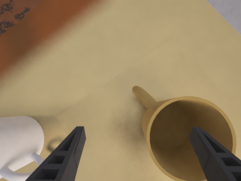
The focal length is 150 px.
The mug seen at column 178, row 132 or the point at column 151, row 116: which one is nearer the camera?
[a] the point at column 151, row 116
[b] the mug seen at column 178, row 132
a
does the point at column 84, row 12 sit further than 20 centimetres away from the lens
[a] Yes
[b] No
a
